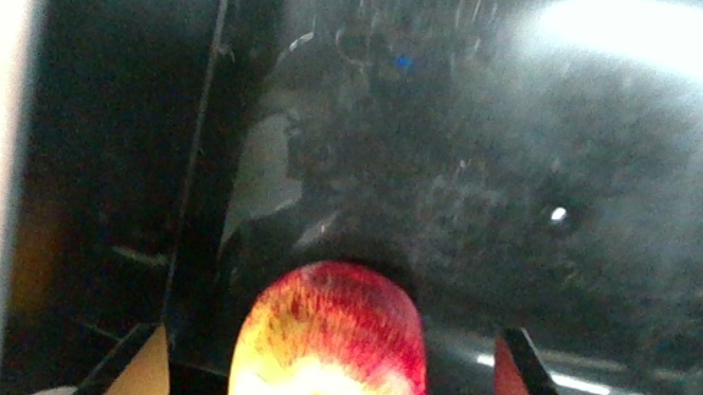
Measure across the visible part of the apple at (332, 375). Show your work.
Real size ≈ 6.5 cm
Edge pixels: (230, 373), (424, 378)
Size in pixels = sqrt((424 - 230)^2 + (378 - 373)^2) = 194 px
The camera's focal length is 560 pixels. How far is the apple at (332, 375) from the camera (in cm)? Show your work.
Distance = focal length * real size / size in pixels = 560 * 6.5 / 194 = 18.8 cm
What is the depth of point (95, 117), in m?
0.160
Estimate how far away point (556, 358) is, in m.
0.234
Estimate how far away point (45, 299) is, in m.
0.159
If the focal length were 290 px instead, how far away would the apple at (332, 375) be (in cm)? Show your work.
Distance = focal length * real size / size in pixels = 290 * 6.5 / 194 = 9.7 cm
